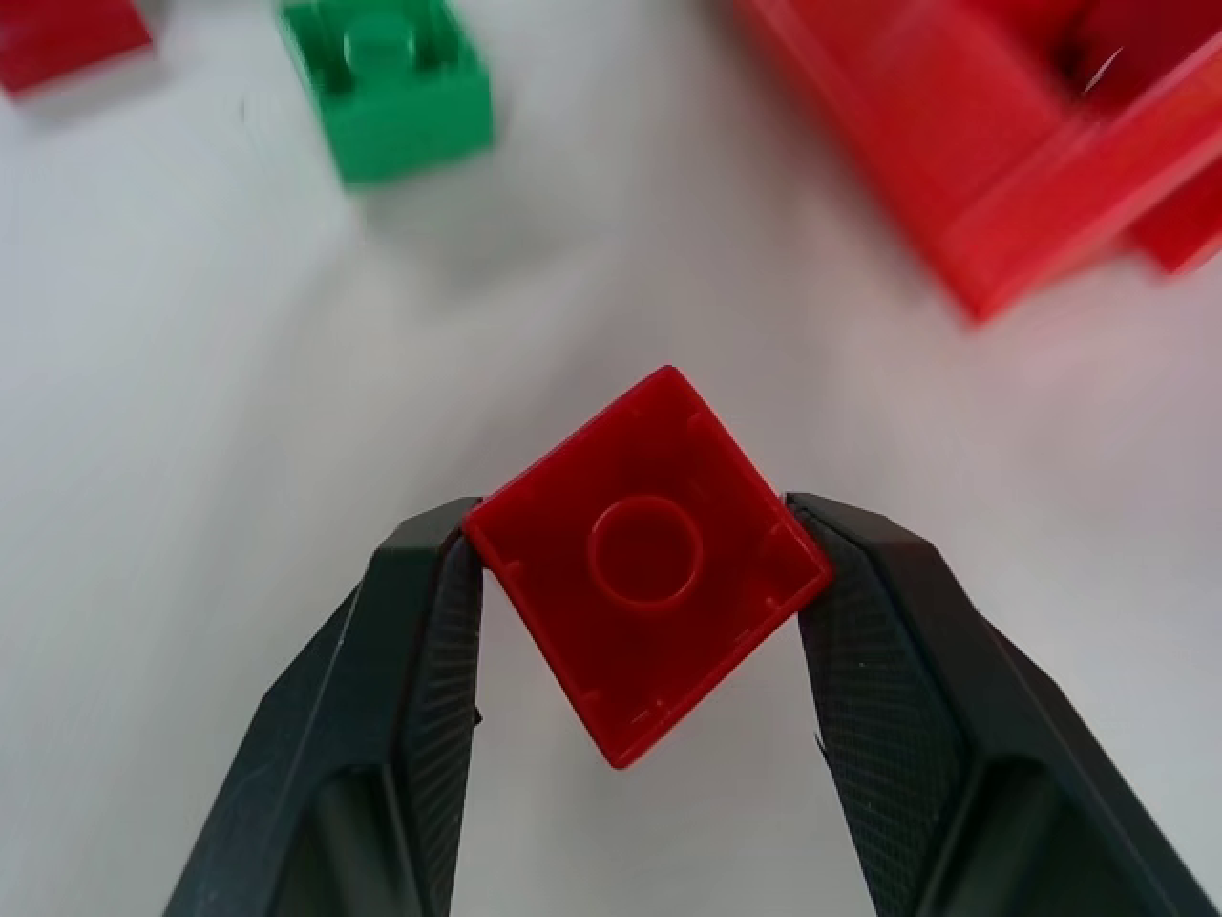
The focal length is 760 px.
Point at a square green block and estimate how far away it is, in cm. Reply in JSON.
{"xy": [396, 81], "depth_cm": 14.3}
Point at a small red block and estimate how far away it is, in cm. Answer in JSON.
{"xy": [646, 554], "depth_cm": 9.0}
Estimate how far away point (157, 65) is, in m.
0.17
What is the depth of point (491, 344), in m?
0.15
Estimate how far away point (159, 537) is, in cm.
13.2
